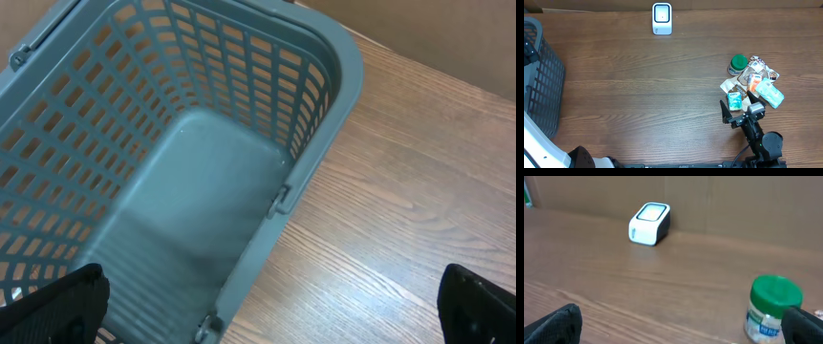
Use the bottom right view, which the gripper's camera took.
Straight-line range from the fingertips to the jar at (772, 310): 19.5 cm.
